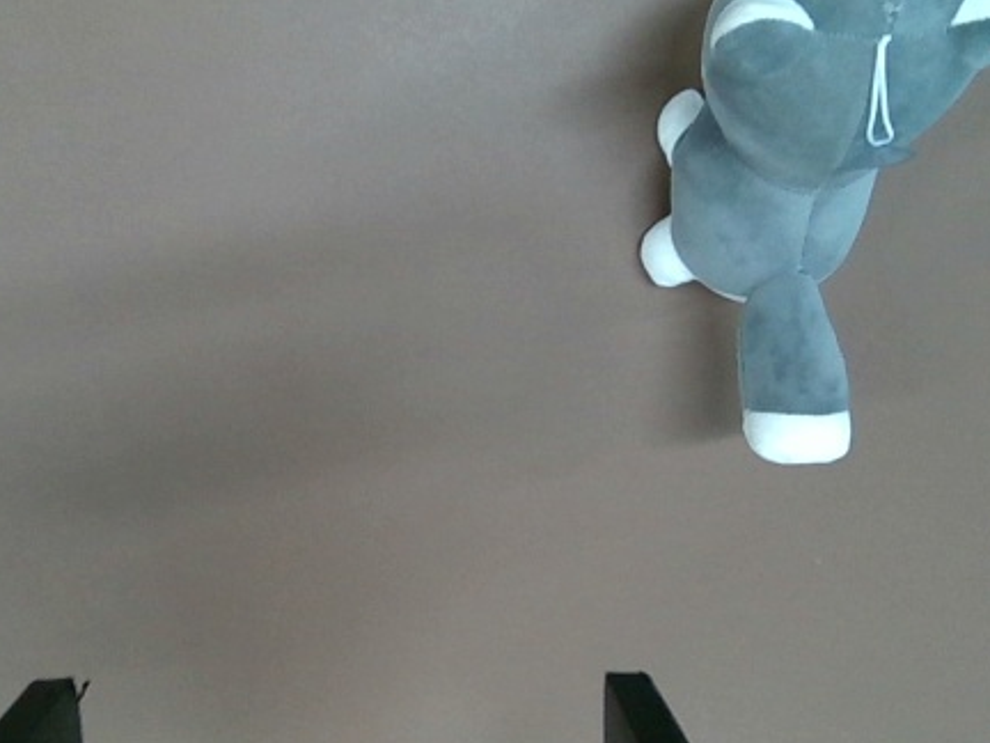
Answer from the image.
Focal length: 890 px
### Still short of the toy after the jaws advance 46 cm straight ahead? (Y/N)
N

### sideways offset the toy vs gripper
I need it in centimeters.
20 cm to the right

### Tell me the up/down offset of the toy relative to the end effector's line of sight in the wrist image. I need it in centimeters.
17 cm up

